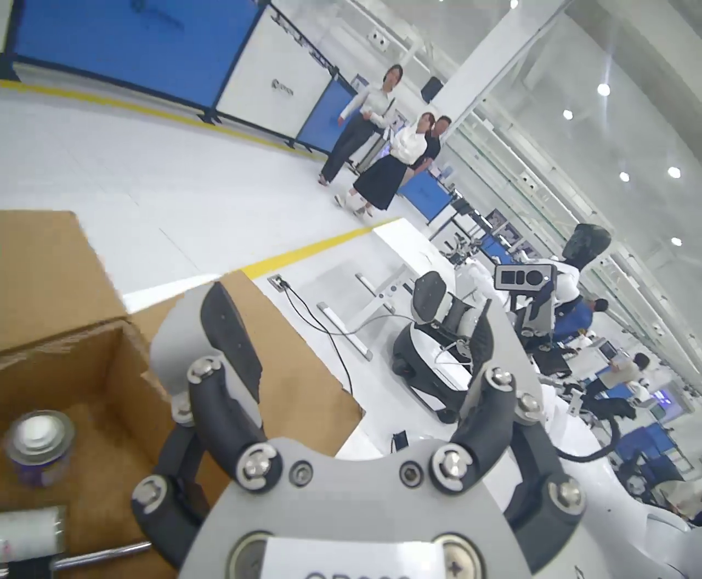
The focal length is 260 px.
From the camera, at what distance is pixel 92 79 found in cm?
159.6

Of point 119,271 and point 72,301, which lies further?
point 119,271

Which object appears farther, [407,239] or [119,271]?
[407,239]

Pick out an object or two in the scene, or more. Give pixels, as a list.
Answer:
- small can (39, 447)
- white tube (30, 534)

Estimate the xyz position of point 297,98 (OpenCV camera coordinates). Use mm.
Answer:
(-709, -2262, 3006)

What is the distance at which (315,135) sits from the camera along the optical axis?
12.583 feet

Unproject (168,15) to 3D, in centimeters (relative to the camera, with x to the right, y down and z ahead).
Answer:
(-126.6, -182.9, 155.2)

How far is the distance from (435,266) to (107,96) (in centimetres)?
251.8

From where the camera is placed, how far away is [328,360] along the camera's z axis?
1481mm

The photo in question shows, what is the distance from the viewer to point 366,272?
259.5 cm

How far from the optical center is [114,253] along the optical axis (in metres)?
1.060

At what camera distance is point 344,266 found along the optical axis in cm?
237.9

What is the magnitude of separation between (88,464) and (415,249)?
162.2 centimetres

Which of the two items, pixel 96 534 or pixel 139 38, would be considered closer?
pixel 96 534

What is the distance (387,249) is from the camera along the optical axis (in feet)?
11.328

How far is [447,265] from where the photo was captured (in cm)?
197.8

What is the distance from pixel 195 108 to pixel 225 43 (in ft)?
1.938

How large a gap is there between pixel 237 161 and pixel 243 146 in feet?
1.384
